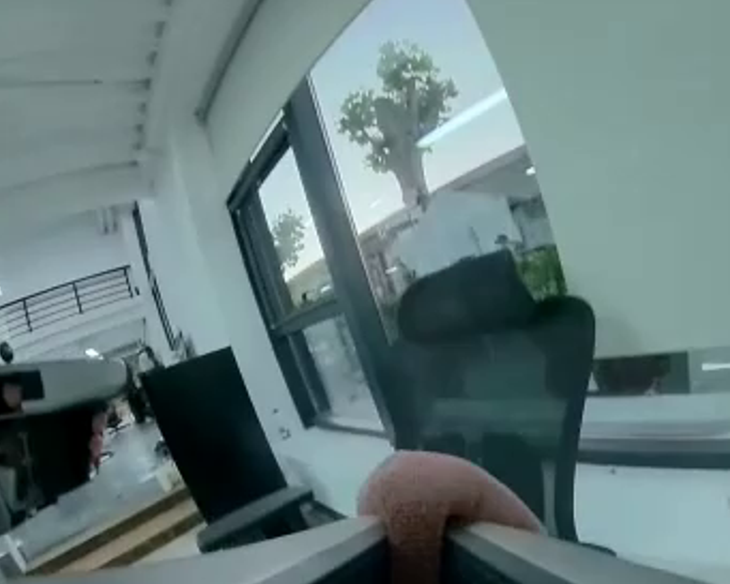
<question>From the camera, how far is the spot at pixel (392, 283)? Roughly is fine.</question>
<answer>1214 mm</answer>
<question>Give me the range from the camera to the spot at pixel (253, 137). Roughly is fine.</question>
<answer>1588 mm</answer>
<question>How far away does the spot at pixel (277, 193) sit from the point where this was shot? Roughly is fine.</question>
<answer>1728 mm</answer>
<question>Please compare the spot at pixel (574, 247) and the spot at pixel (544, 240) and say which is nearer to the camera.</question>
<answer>the spot at pixel (574, 247)</answer>
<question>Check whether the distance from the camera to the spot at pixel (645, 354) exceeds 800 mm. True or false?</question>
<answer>false</answer>
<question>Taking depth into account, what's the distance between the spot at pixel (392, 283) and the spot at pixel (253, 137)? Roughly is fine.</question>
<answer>1057 mm</answer>
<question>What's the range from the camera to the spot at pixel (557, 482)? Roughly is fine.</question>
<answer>450 mm</answer>
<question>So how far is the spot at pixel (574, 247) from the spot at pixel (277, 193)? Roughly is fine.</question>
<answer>1497 mm</answer>
